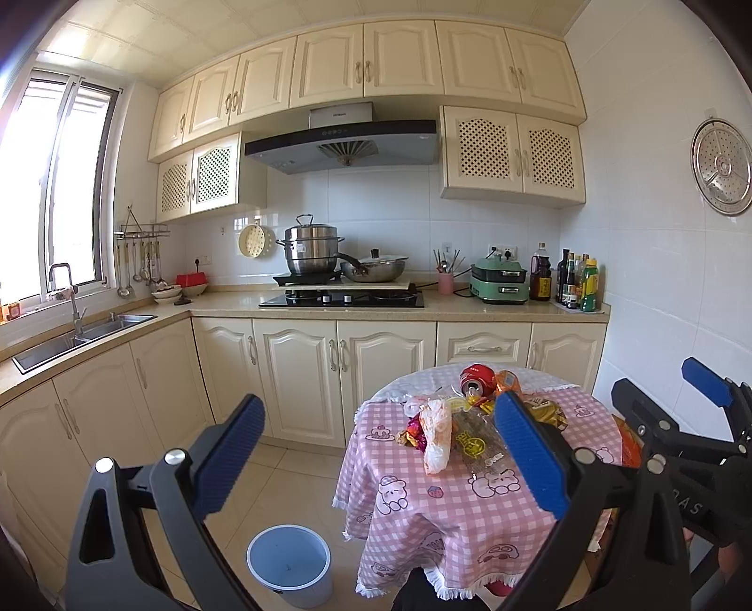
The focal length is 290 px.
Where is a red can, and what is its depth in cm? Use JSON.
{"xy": [479, 378], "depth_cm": 61.7}
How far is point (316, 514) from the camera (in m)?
0.994
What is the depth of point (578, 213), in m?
1.221
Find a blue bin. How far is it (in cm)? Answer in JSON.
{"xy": [285, 548], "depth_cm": 68.0}
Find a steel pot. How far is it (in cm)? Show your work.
Pixel: (387, 268)
Edge pixels: (340, 265), (405, 265)
Apparent size = 405 - 340 = 65 px
Physical size ≈ 30.6 cm
Depth = focal length * physical size / apparent size = 290 * 30.6 / 65 = 136.5 cm
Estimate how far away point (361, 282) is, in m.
1.315
